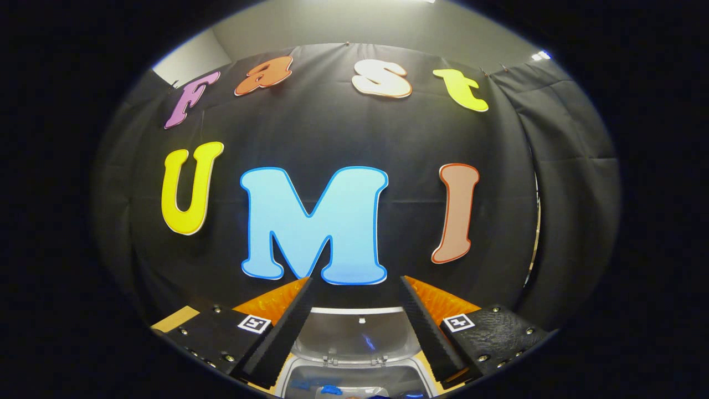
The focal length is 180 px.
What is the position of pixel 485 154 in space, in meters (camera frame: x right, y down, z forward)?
(0.387, -0.171, 0.406)

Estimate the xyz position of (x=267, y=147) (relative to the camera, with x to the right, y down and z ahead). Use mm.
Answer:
(-212, -154, 359)

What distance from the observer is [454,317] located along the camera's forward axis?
66 millimetres

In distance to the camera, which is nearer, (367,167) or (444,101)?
(367,167)

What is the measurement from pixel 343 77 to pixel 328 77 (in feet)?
0.15

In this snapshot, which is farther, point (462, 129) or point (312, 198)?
point (462, 129)

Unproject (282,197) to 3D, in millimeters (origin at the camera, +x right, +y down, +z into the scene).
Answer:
(-157, -18, 351)

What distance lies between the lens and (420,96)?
40.0 centimetres

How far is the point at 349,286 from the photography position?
1.192ft

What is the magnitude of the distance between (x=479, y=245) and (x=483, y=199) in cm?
15.5

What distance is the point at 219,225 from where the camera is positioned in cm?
34.2

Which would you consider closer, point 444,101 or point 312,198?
point 312,198

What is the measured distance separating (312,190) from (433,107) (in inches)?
16.77

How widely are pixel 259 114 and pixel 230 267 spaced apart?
18.24 inches

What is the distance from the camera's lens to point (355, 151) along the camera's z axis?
37.3cm

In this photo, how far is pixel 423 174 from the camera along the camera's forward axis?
38.3cm

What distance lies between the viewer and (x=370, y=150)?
14.79 inches

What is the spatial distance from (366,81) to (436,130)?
10.13 inches

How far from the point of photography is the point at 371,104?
38.5 cm

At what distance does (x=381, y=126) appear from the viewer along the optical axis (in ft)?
1.25

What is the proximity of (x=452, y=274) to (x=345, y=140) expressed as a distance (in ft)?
1.61
